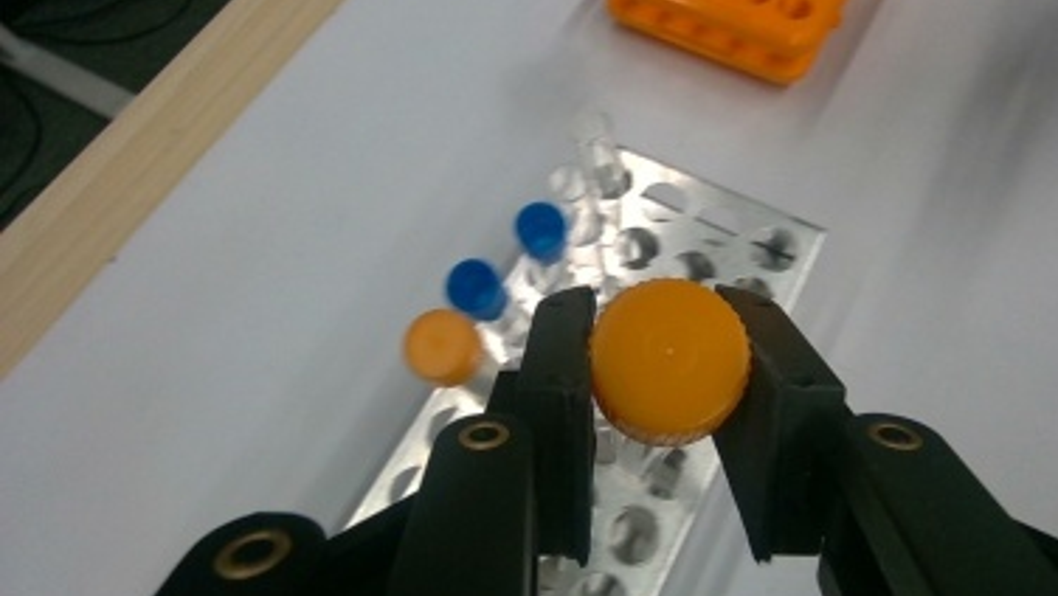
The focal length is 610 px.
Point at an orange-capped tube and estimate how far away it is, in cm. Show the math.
Location: (668, 347)
Edge pixels: (671, 279), (671, 442)
Apparent size = 442 − 279 = 163 px
True size ≈ 2.3 cm
Depth = focal length × true size / apparent size = 610 × 2.3 / 163 = 8.6 cm
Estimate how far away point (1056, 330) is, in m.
0.290
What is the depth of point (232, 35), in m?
0.420
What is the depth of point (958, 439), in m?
0.274
